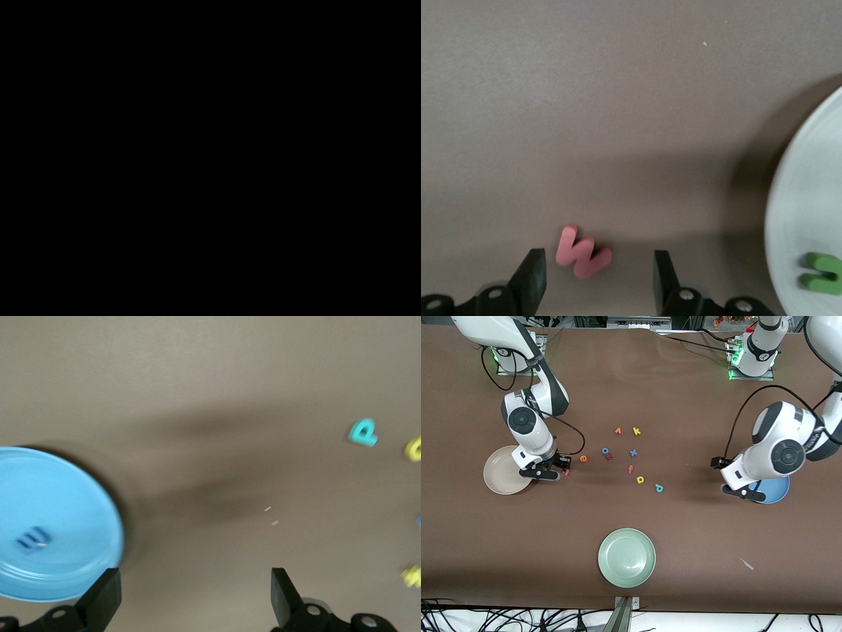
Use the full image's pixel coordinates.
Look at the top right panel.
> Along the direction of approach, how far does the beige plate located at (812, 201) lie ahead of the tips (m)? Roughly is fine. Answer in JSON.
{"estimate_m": 0.03}
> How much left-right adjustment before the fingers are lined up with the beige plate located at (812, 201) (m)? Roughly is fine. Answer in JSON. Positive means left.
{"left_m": -0.13}
